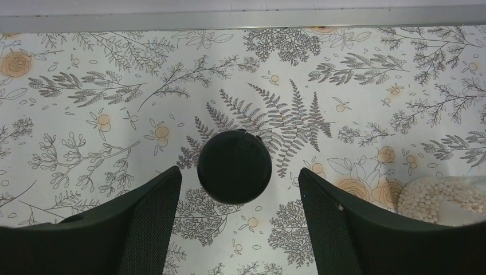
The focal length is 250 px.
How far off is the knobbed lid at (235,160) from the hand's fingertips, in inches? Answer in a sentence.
The knobbed lid at (235,160) is located 0.7in from the end effector's fingertips.

